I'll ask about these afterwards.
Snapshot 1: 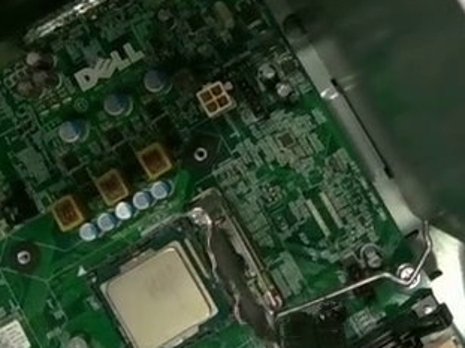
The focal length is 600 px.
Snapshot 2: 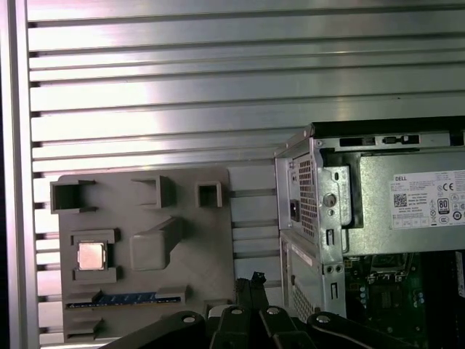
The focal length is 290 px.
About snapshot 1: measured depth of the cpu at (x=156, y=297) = 21.1 cm.
